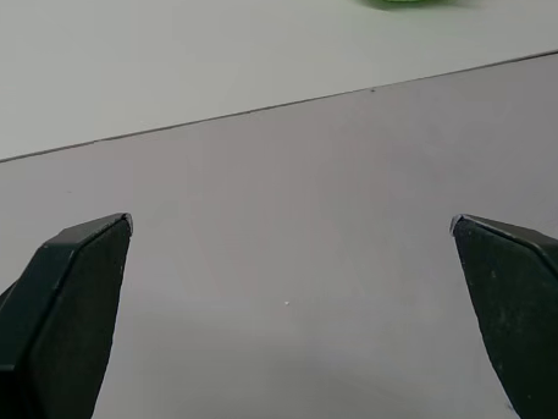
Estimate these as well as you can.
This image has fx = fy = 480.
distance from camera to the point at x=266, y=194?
about 0.21 m

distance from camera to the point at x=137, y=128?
about 0.23 m

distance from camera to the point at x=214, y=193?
about 0.21 m

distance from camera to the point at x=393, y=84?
about 0.25 m

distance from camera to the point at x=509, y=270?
about 0.08 m

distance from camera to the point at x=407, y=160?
about 0.22 m

